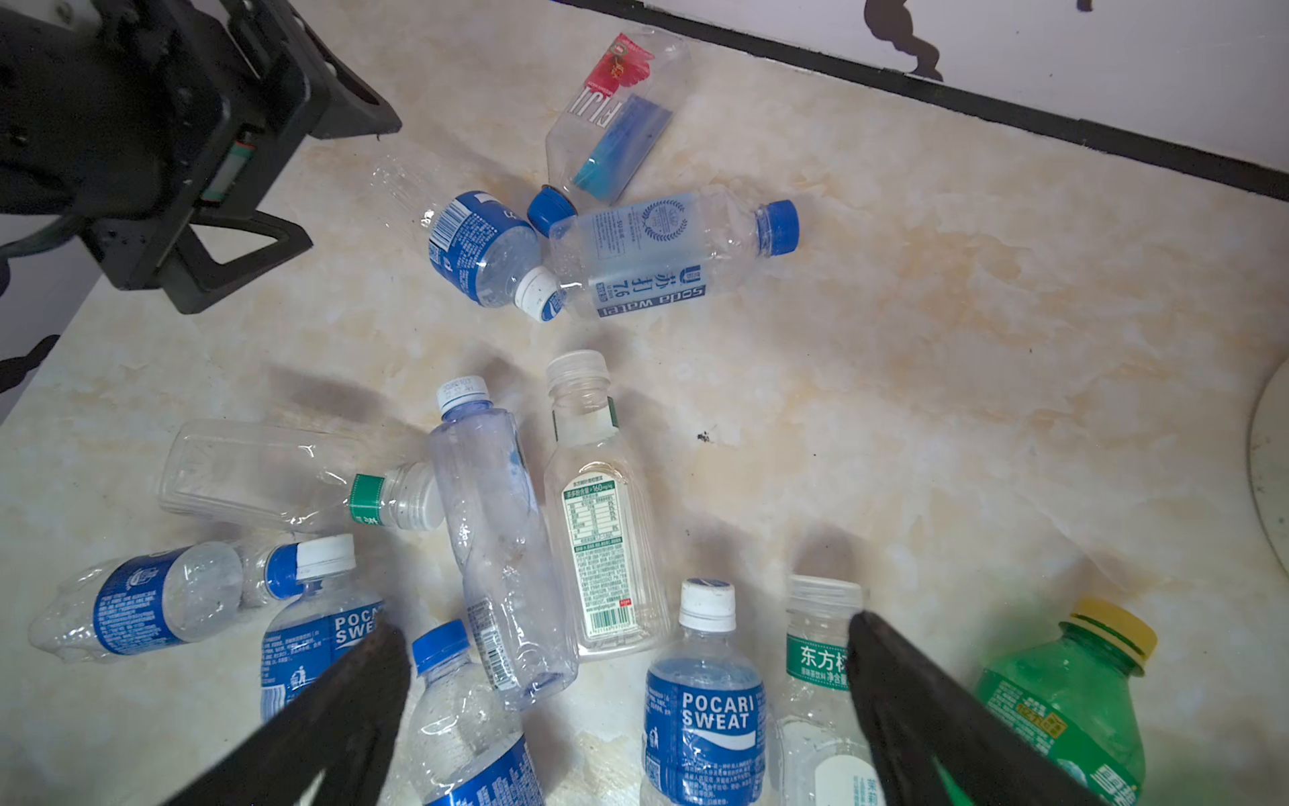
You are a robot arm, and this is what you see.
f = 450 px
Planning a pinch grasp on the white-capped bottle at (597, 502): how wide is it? Approximately 57 millimetres.
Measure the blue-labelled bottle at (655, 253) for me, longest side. Approximately 158 millimetres.
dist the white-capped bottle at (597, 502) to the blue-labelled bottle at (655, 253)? Approximately 144 millimetres.
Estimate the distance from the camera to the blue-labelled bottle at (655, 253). Approximately 281 millimetres.
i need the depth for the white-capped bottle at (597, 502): Approximately 247 millimetres.
